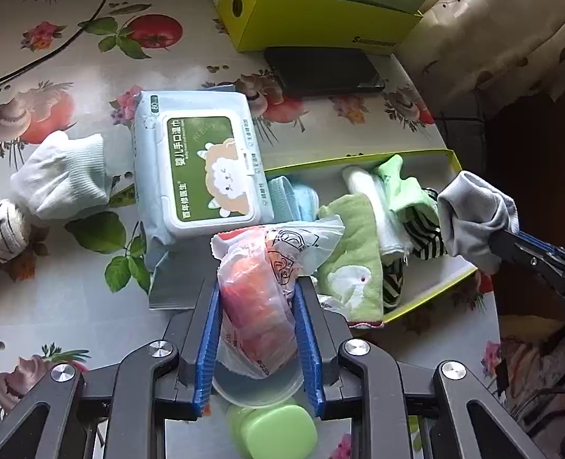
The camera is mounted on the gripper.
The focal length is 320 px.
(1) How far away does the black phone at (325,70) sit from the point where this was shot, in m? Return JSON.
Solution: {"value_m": 0.367}
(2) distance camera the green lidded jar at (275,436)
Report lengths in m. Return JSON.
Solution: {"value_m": 0.183}
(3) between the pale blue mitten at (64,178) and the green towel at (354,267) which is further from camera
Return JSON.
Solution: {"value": "green towel"}
